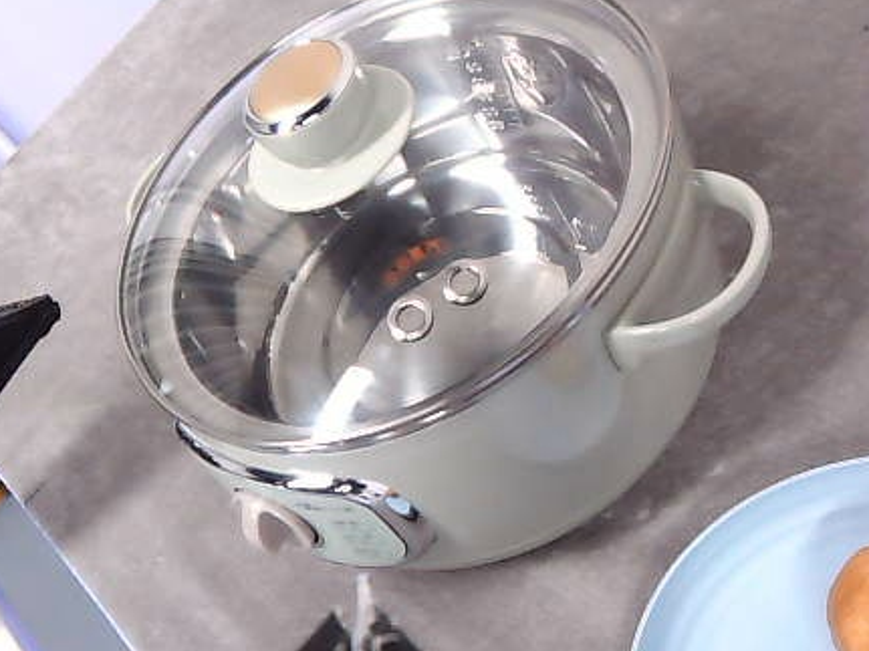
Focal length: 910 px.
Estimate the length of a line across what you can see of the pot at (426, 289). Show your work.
Actual size ≈ 21.8 cm
Edges: (192, 448), (674, 113)
Size in the image = √((674 - 192)² + (448 - 113)²) = 587 px
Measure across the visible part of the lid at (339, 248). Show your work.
Actual size ≈ 23.6 cm
Edges: (151, 390), (636, 26)
Size in the image = √((636 - 151)² + (390 - 26)²) = 606 px
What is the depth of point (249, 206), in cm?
44.3
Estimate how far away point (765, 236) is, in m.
0.298
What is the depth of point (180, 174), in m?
0.423
